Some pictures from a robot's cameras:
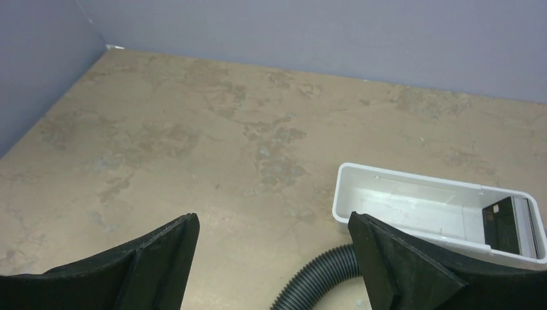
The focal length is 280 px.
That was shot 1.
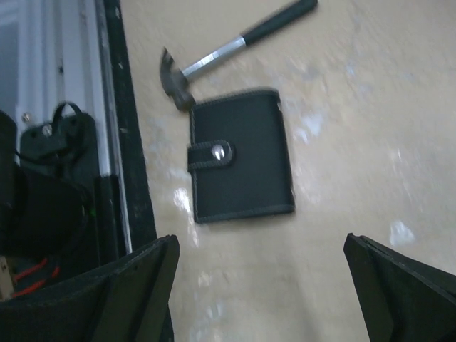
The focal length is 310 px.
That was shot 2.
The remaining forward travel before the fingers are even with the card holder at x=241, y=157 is 10 cm.
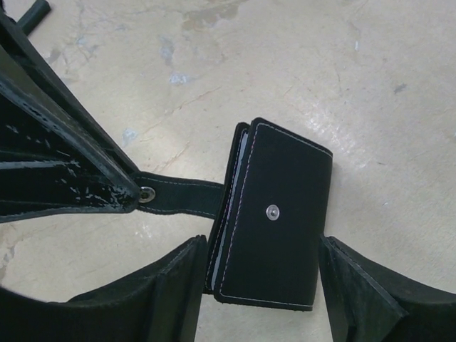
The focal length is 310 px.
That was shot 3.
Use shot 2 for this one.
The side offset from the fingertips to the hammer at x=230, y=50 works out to 3 cm to the left.
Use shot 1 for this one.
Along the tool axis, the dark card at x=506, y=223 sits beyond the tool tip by 14 cm.
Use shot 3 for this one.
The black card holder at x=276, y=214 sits 4 cm from the gripper's fingertips.
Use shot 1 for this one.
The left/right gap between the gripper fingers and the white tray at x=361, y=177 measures 14 cm to the right.
